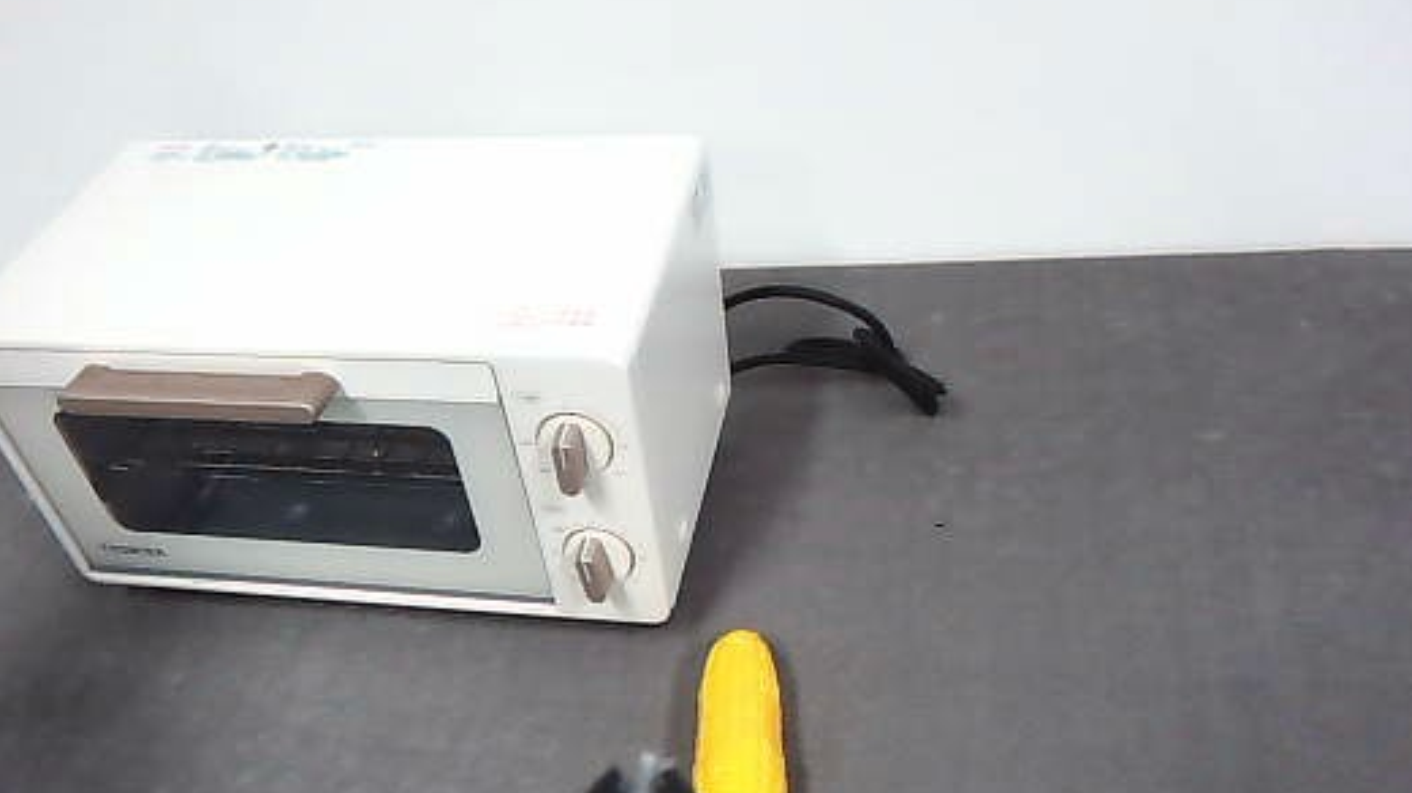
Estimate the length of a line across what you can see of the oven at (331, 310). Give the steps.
Actual span ≈ 26.1 cm
Edges: (331, 142), (331, 598)
Apparent span = 598 − 142 = 456 px
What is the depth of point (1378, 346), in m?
0.794
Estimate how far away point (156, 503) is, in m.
0.676
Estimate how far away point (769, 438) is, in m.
0.798
